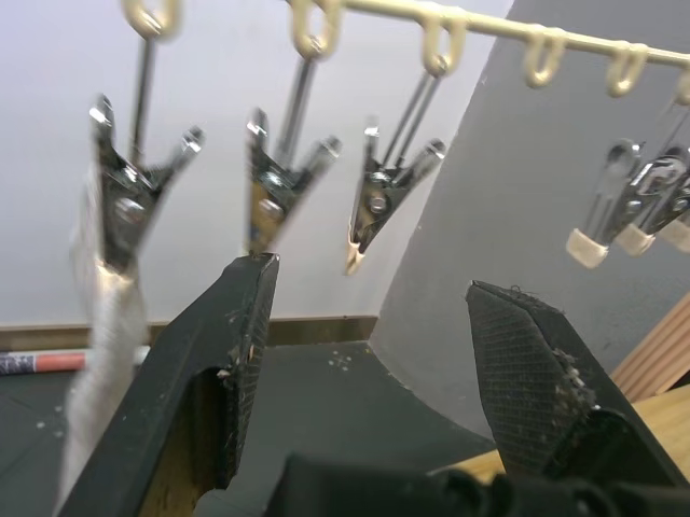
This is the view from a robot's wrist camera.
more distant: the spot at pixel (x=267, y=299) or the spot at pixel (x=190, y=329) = the spot at pixel (x=267, y=299)
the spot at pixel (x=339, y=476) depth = 4.4cm
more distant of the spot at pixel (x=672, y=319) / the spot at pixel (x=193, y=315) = the spot at pixel (x=672, y=319)
